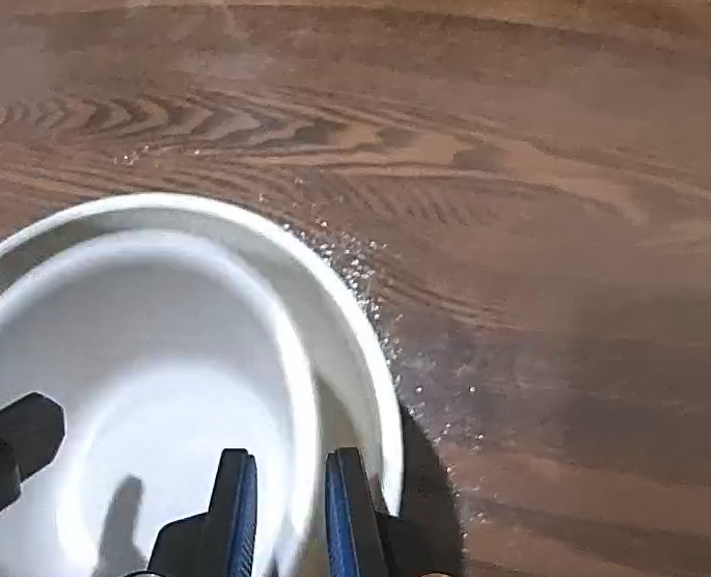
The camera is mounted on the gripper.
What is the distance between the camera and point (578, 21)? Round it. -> around 27 cm
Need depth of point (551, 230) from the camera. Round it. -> around 21 cm
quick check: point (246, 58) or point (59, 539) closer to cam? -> point (59, 539)
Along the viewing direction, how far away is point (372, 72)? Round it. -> around 26 cm
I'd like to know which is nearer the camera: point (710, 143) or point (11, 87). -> point (710, 143)
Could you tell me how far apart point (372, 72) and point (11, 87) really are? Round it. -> around 19 cm
